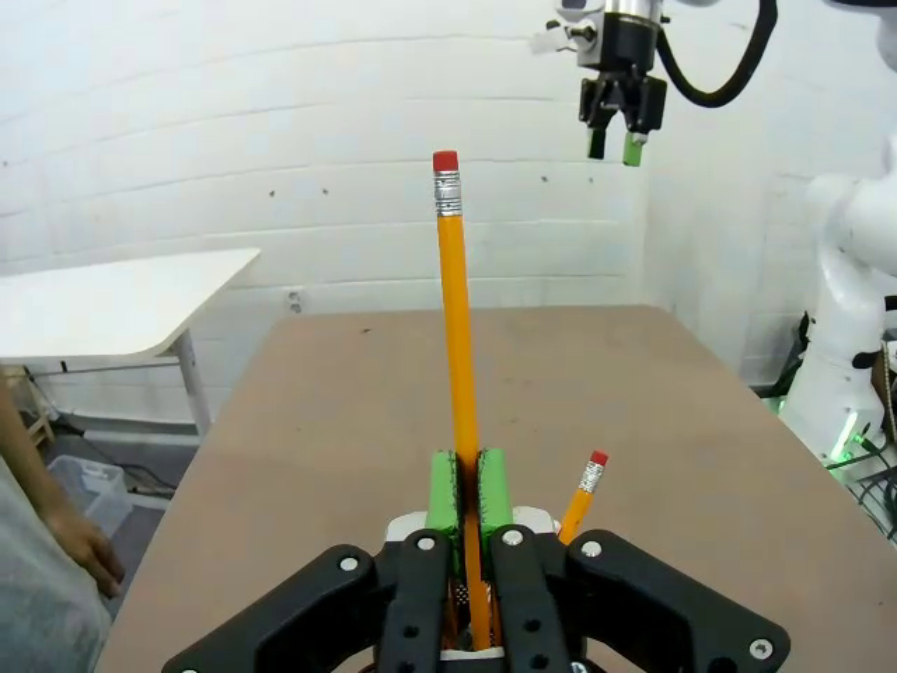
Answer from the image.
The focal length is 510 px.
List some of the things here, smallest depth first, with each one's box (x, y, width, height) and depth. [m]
1. white table: [0, 248, 261, 189], 0.785 m
2. clear plastic bin: [49, 456, 84, 81], 1.471 m

